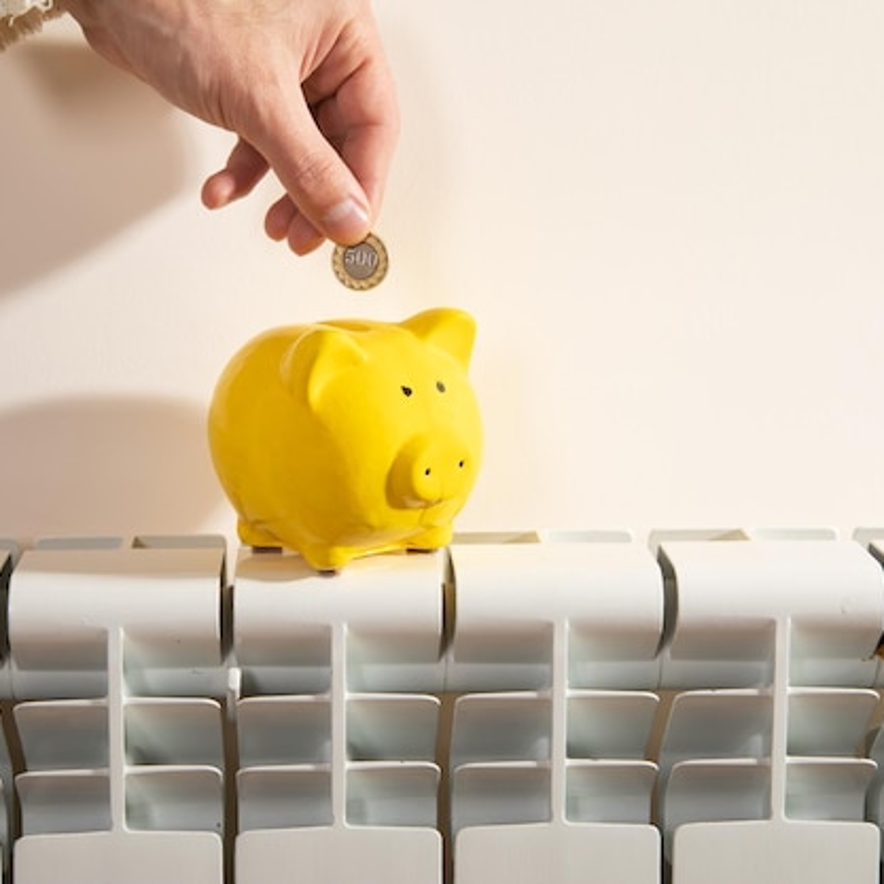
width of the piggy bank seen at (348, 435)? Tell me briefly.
About 9.9 cm across.
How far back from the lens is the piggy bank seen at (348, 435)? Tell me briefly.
Depth: 79.0 cm.
